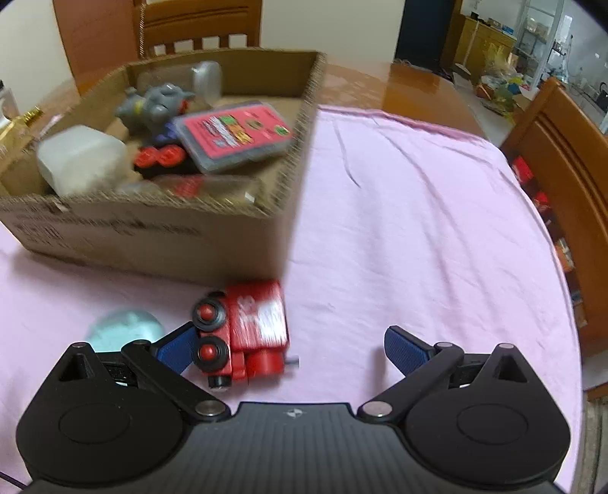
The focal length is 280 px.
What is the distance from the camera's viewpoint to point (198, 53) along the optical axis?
0.24 m

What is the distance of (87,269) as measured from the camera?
0.18 metres

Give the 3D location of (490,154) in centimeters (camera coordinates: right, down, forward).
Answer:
(23.8, -12.8, 26.4)

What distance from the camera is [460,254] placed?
0.617ft

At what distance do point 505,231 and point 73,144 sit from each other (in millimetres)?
376

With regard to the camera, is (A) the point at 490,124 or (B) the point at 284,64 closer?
(B) the point at 284,64

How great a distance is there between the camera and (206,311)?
12.3 cm

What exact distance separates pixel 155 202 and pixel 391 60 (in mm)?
2105

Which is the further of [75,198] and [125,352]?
[75,198]

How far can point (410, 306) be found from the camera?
0.555 ft

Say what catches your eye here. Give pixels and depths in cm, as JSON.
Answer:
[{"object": "open cardboard box", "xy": [151, 235], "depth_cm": 12.7}, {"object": "mint egg-shaped case", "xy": [121, 329], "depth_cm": 13.5}, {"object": "red toy truck", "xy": [255, 326], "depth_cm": 13.2}]

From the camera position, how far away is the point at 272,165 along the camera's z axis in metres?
0.21

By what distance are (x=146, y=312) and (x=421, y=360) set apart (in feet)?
0.48

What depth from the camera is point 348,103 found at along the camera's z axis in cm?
30.7

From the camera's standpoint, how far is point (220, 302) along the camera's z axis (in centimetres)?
13.5

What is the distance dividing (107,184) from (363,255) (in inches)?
8.19

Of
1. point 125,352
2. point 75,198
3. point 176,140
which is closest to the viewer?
point 125,352

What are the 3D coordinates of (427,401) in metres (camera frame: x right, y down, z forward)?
(0.031, 0.033, 0.056)
